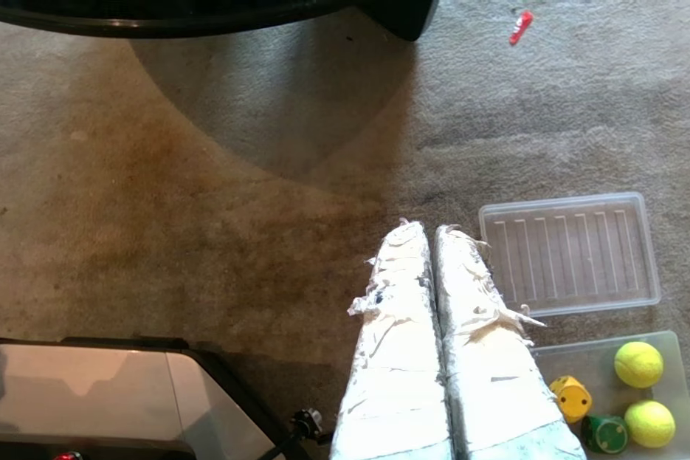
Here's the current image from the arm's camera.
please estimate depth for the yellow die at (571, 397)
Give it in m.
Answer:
0.665m
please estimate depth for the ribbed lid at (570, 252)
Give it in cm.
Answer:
74.5cm
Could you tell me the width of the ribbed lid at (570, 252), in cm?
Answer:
18.1cm
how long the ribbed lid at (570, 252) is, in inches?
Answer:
10.2in
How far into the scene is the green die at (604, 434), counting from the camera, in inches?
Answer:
25.9in
